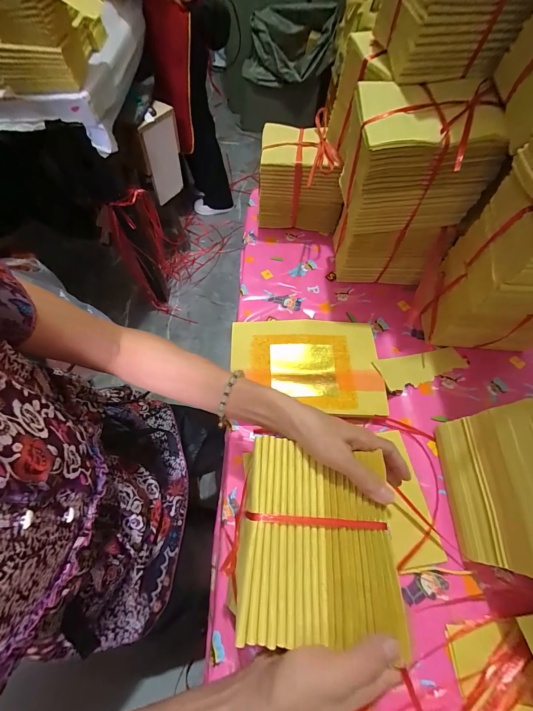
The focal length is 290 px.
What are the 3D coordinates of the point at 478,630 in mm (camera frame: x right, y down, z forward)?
(236, 307, 337)

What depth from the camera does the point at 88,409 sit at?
364mm

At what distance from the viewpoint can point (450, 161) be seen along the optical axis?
0.34 m

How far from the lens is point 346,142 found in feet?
1.55

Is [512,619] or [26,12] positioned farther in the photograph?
[26,12]

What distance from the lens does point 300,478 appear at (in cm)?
28.7

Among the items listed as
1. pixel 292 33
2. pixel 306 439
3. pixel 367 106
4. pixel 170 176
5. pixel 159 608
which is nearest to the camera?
pixel 306 439

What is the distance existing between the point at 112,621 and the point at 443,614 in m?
0.44

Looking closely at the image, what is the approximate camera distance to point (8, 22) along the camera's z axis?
716 mm

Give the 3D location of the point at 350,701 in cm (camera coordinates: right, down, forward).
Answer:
(6.0, 24.8, 21.3)

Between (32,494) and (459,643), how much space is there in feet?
1.52

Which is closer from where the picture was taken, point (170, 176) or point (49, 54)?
point (49, 54)

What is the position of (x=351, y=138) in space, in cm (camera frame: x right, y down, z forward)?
(13.2, -34.2, 45.9)

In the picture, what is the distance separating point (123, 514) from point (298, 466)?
29.4 centimetres

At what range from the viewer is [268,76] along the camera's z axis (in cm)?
181.6

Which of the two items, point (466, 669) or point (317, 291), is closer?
point (466, 669)

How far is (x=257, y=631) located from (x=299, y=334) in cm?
35.6

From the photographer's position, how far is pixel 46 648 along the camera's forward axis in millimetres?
345

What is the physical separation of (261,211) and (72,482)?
1.777ft

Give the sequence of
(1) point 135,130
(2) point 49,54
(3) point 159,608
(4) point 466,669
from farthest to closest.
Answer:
(1) point 135,130, (2) point 49,54, (3) point 159,608, (4) point 466,669

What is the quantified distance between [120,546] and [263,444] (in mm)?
287

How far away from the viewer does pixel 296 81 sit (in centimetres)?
177.5

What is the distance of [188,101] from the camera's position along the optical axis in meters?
1.21
